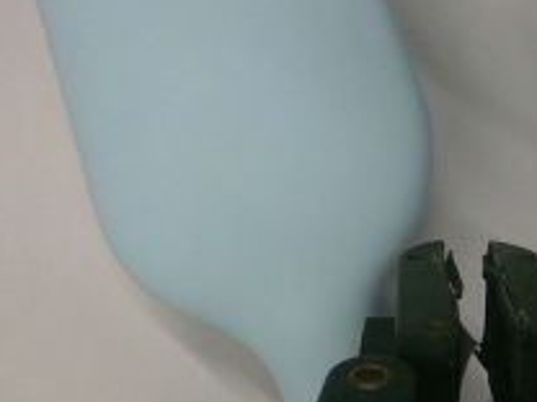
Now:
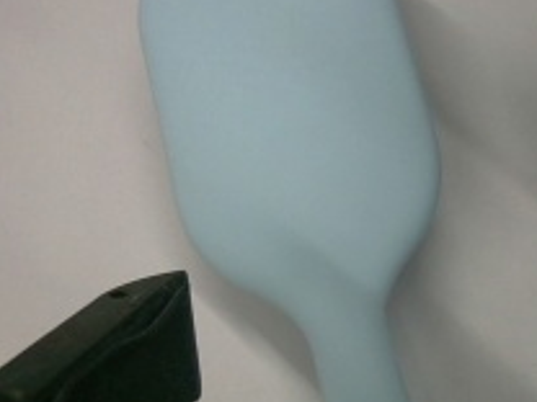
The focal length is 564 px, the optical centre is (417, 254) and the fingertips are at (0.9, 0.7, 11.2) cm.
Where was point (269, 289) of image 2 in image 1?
[215, 313]
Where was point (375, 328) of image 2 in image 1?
[351, 344]
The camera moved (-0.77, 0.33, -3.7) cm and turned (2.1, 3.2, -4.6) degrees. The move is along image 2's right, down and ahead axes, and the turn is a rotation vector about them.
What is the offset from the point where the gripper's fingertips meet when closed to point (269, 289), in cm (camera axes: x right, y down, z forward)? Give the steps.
Match in image 1: (215, 313)
Lens distortion: small
Without the rotation = (215, 313) rotated by (-2.1, -3.2, 4.6) degrees = (173, 317)
Shift in x = 173 - 269 = -96 px
Pixels from centre = 173 - 417 = -244 px
Depth = (focal length * move right - pixels from centre * move ahead) / shift = (564 * (-0.77) - (-244) * (-3.7)) / (-96) = (-434.28 - 902.8) / (-96) = -1337.08 / (-96) = 13.9 cm
Right of the camera = (x - centre x) * depth / focal length = (269 - 417) * 13.9 / 564 = -3.6 cm
Down from the camera = (y - centre y) * depth / focal length = (289 - 254) * 13.9 / 564 = 0.9 cm
Offset = (right, down, depth) - fingertips = (-3.6, 0.9, 13.9) - (0.9, 0.7, 11.2) = (-4.5, 0.2, 2.7) cm
Between the fingers? no
